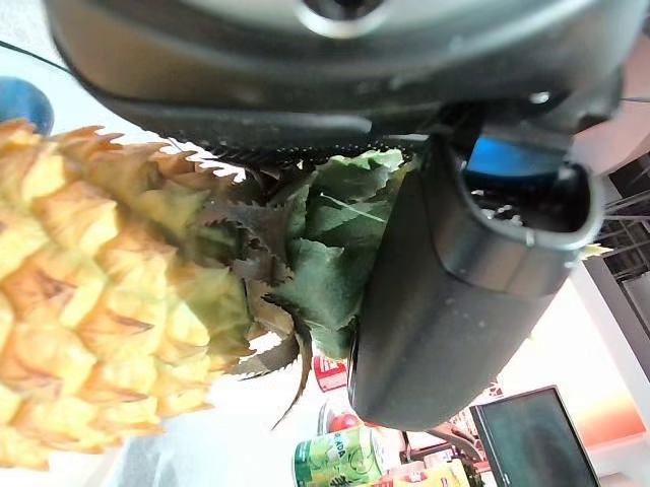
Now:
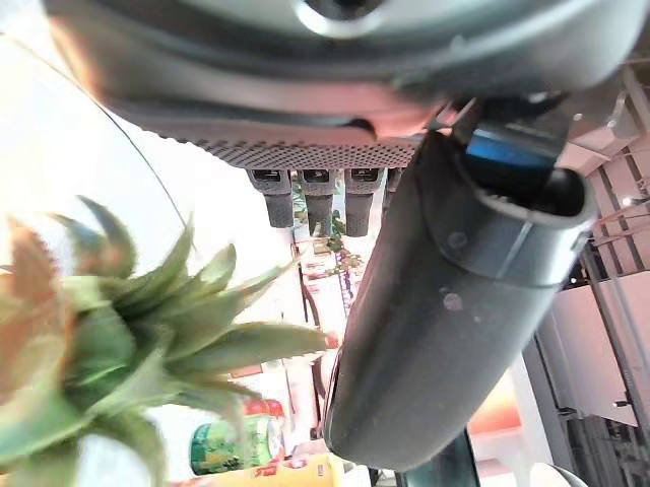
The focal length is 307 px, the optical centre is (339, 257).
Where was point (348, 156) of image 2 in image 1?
moved
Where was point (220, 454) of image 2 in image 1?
[326, 471]
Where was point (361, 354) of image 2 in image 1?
on the gripper
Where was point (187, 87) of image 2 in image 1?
on the gripper
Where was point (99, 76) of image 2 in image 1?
on the gripper
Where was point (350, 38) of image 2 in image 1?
on the gripper
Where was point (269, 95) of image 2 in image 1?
moved
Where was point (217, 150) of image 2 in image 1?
on the gripper
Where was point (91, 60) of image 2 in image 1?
on the gripper
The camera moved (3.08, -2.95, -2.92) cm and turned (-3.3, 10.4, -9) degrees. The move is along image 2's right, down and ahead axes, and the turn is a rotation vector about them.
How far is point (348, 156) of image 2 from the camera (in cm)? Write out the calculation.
Same point in image 1: it moved, so can't triangulate
Estimated depth ≈ 8.4 cm
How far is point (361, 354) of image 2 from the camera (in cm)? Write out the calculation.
Same point in image 1: it moves with the camera, so can't triangulate
Estimated depth ≈ 7.1 cm
